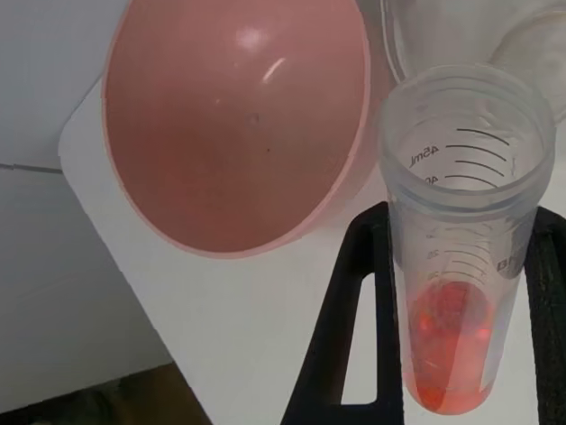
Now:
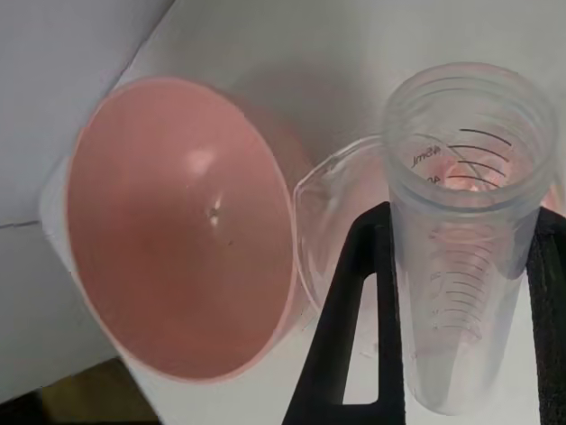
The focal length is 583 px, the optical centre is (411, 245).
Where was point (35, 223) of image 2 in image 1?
[57, 171]
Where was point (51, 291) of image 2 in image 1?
[57, 278]
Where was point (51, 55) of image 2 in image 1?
out of view
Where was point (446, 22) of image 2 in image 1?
out of view
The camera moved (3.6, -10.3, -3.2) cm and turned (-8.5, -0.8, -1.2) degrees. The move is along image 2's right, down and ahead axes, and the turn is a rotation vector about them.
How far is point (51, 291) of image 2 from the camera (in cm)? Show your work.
In image 1: (57, 278)
Lens distortion: small
With the camera's turn undone = (57, 278) rotated by (8.5, 0.8, 1.2) degrees = (67, 184)
Parallax in y = 184 − 291 = -107 px
Pixels from centre = 184 − 245 = -61 px
Depth = (focal length × move down − pixels from centre × move ahead) ÷ parallax = (583 × (-10.3) − (-61) × (-3.2)) ÷ (-107) = (-6004.9 − 195.2) ÷ (-107) = -6200.1 ÷ (-107) = 57.9 cm
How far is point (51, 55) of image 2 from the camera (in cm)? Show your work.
In image 1: out of view, so can't triangulate
Estimated depth ≈ 32.2 cm
